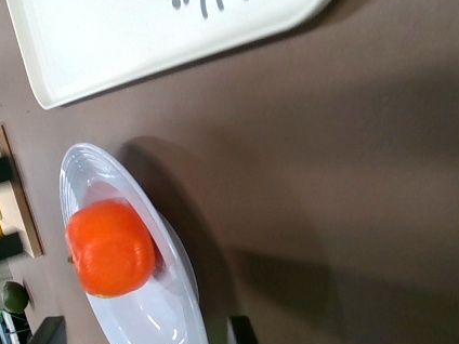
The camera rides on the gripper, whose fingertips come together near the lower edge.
Q: if the hand moves 7.5 cm straight ahead, does it still fall short of the plate at pixel [154, 329]
A: yes
Q: Tell me how far the end effector's fingertips are from the orange at pixel [108, 238].
A: The gap is 11.9 cm.
Q: Do you need to move left to be aligned with the cream rectangular bear-printed tray at pixel [118, 0]?
A: yes
Q: How far forward, along the gripper's axis, is the cream rectangular bear-printed tray at pixel [118, 0] from the tips of the jaws?
A: Still 11.7 cm.
Q: Is my end effector aligned on the plate at pixel [154, 329] inside 4 cm?
A: no
Q: Point the gripper at the cream rectangular bear-printed tray at pixel [118, 0]: going by the camera picture, up or down?
A: Go up to aim at the cream rectangular bear-printed tray at pixel [118, 0].
